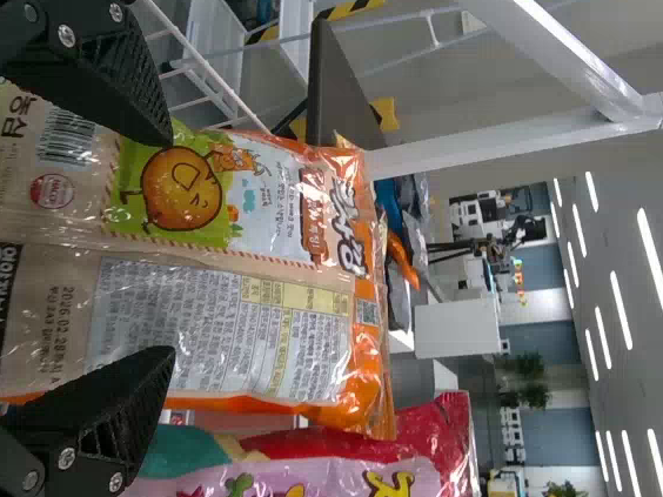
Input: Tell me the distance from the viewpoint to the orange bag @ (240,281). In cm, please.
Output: Depth: 20.1cm.
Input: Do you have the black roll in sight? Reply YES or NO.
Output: NO
